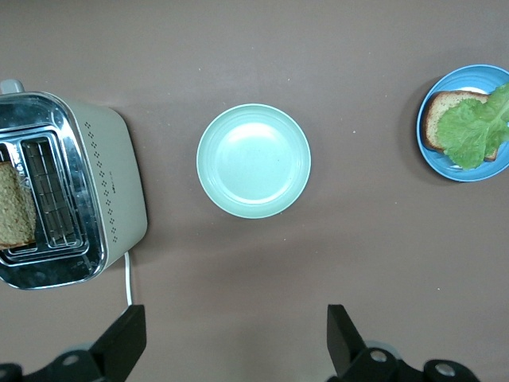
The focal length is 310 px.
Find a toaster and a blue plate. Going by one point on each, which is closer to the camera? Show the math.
Toaster: pixel (67, 147), depth: about 37.5 cm
Blue plate: pixel (253, 157), depth: about 55.5 cm
Depths: 37.5 < 55.5
Closer to the camera: toaster
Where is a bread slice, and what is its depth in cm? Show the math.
Pixel: (17, 202)
Edges: (17, 174), (17, 246)
Size in the image = 246 - 174 = 72 px
True size: about 9.0 cm
Depth = focal length * true size / size in the image = 310 * 9.0 / 72 = 38.8 cm
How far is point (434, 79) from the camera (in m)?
0.544
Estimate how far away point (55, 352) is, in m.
0.621
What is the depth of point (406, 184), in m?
0.572
